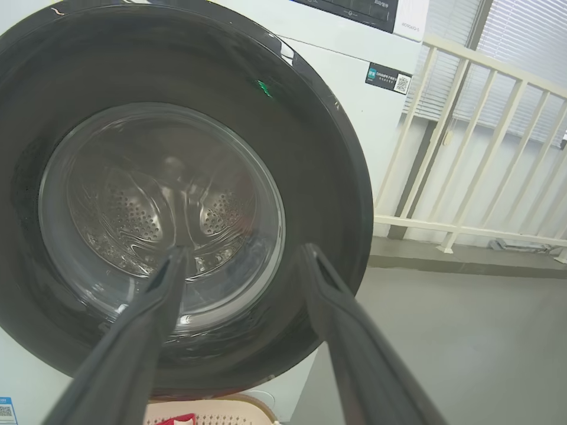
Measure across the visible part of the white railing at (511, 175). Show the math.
Actual size ≈ 87.8 cm
Endpoints: (492, 238), (541, 78)
Apparent size = √((541 - 492)² + (238 - 78)²) = 167 px
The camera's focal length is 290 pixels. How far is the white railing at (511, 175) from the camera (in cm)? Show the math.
Distance from the camera = focal length · actual size / apparent size = 290 · 87.8 / 167 = 152.5 cm
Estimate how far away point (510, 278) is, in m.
1.68
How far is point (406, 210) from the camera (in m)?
1.57
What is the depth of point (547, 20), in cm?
132.0
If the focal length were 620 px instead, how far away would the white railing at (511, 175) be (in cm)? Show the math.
Distance from the camera = focal length · actual size / apparent size = 620 · 87.8 / 167 = 326.0 cm
